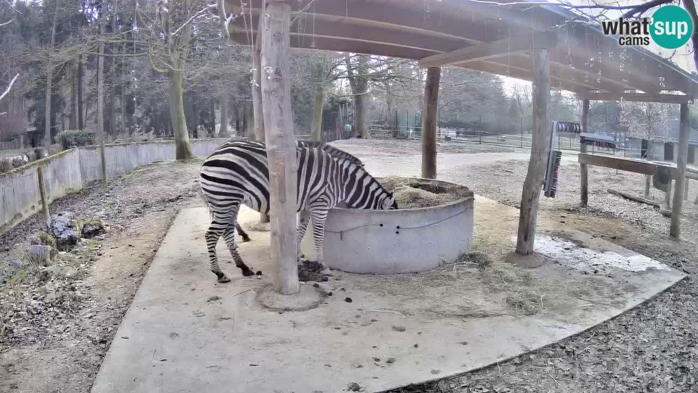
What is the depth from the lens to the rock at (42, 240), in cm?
630.1
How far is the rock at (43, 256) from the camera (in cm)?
578.9
